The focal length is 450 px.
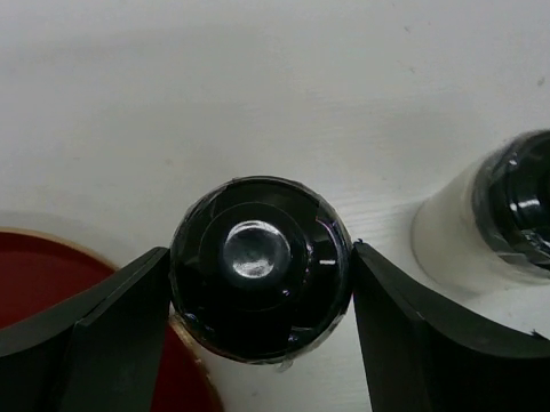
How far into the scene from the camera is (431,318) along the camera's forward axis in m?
0.084

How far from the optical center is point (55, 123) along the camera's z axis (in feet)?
0.983

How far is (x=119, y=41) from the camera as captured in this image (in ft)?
1.030

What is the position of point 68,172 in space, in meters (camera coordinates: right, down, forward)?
(-0.134, -0.022, 0.291)

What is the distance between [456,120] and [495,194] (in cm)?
13.6

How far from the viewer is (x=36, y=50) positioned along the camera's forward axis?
31.4cm

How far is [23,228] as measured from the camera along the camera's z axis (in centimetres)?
25.6

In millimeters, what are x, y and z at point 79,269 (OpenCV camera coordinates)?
(-117, 38, 270)

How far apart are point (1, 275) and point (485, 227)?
0.269m

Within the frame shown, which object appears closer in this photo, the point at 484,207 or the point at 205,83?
the point at 484,207

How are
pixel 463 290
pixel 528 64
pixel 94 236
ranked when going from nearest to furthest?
pixel 463 290 < pixel 94 236 < pixel 528 64

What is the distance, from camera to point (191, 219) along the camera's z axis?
0.145 meters

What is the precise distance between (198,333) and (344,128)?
193 mm

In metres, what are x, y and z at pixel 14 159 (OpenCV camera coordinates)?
(-0.172, -0.031, 0.294)

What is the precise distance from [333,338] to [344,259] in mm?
136

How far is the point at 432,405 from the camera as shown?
0.073m

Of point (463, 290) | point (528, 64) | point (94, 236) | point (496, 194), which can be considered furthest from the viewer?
point (528, 64)

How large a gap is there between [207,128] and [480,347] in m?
0.253

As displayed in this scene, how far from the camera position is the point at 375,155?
0.288 m

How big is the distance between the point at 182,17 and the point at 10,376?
0.993 ft

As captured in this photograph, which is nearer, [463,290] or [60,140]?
[463,290]

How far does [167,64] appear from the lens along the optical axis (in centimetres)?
30.8

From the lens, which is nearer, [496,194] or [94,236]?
[496,194]
